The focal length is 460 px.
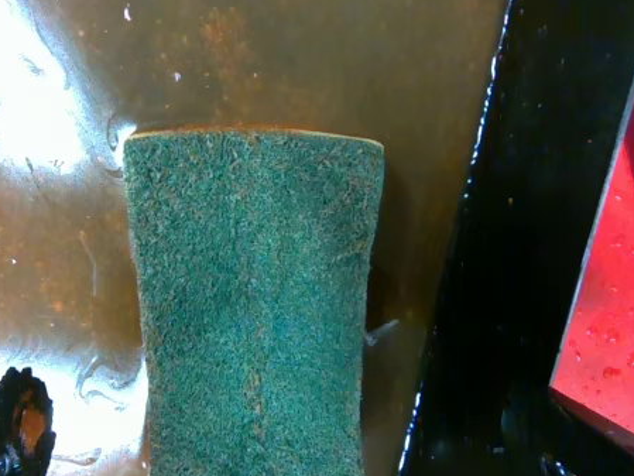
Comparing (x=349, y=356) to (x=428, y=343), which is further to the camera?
(x=428, y=343)

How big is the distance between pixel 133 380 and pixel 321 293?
63mm

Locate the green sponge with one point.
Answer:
[256,311]

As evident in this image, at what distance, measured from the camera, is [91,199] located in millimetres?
111

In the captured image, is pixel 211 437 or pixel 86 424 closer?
pixel 211 437

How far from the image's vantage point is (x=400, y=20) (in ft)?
0.39

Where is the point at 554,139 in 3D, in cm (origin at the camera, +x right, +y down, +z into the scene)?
(5.1, -2.1, 10.3)

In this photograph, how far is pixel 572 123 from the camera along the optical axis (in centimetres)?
9.8

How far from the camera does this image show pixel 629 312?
0.15 meters

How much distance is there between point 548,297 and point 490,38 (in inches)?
2.70

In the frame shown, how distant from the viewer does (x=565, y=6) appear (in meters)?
0.10

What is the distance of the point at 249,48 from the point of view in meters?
0.11

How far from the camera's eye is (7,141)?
0.10 metres

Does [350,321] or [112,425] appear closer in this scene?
[350,321]

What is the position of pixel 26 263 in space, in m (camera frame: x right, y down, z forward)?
(-0.075, 0.007, 0.111)

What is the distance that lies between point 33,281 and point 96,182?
1.22 inches

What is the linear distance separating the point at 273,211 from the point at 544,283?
0.06 m

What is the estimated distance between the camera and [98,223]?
113 millimetres
